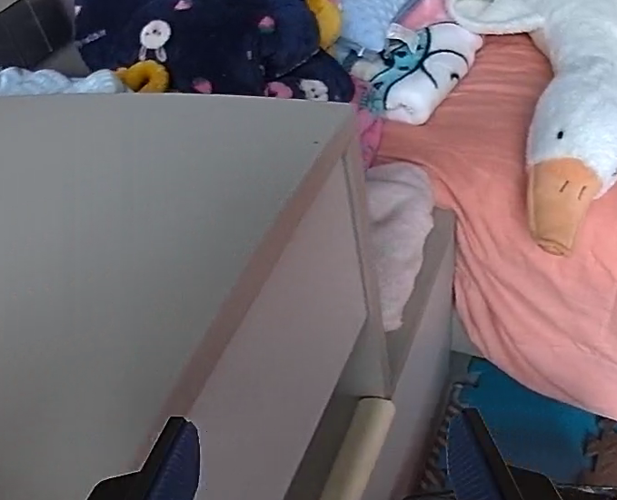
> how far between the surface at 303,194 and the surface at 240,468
13.9 cm.
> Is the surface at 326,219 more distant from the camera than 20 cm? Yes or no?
Yes.
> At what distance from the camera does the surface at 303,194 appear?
27.1 cm.
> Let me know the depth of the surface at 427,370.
72.0 cm.
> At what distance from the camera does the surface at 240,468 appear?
26.1 cm.
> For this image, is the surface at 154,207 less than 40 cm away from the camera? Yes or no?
Yes.
